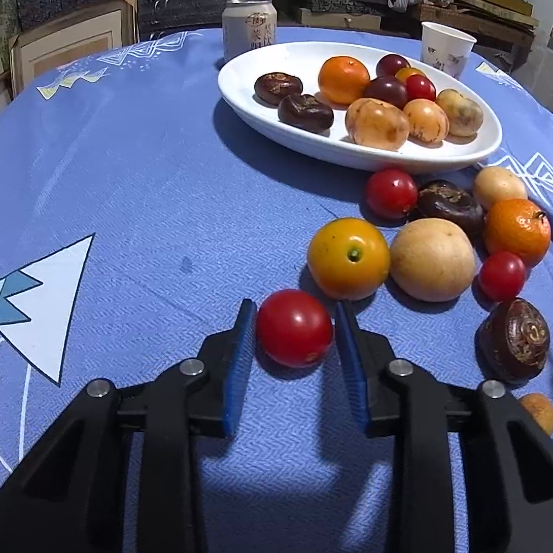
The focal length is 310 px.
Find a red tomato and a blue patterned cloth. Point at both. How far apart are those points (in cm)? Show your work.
Red tomato: at (295, 329), depth ≈ 10.5 cm
Blue patterned cloth: at (117, 197), depth ≈ 18.3 cm
Gap across the image ≈ 13.1 cm
Depth gap = 18.3 - 10.5 = 7.8 cm
Total distance = √(gap across the image² + depth gap²) = √(13.1² + 7.8²) = 15.2 cm
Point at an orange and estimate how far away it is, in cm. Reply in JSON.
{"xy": [517, 226], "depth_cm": 14.0}
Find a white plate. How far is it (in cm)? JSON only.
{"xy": [300, 59], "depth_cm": 31.4}
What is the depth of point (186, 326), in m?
0.131
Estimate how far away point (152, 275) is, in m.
0.147
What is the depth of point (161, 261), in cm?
15.3
